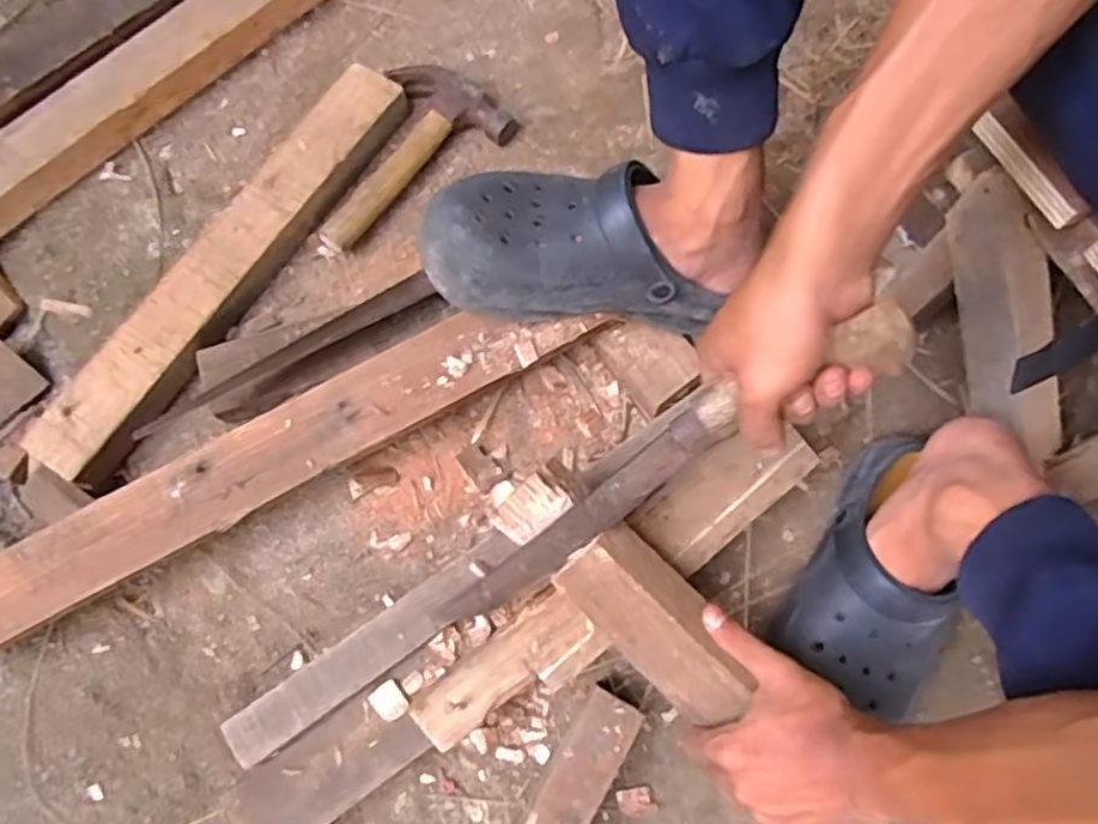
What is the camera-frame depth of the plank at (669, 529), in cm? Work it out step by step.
Edge pixels: (431, 743), (797, 431)
Physical size across the line of sight ≈ 35.8 cm
Size in the image = sqrt((797 - 431)^2 + (743 - 431)^2) = 481 px
Focal length ≈ 770 px
Distance from the camera = focal length * physical size / size in the image = 770 * 35.8 / 481 = 57.3 cm
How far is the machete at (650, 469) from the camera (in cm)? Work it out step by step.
Edge pixels: (433, 614), (915, 331)
Physical size across the line of sight ≈ 34.5 cm
Size in the image = sqrt((915 - 433)^2 + (614 - 331)^2) = 559 px
Distance from the camera = focal length * physical size / size in the image = 770 * 34.5 / 559 = 47.5 cm
